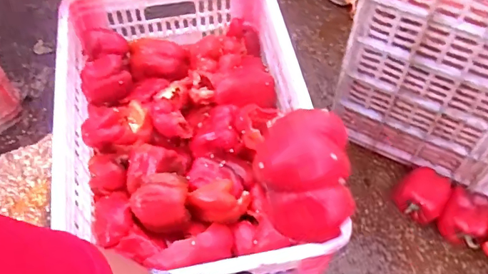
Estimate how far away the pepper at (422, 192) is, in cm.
85.5
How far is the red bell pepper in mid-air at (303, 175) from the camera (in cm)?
34.8
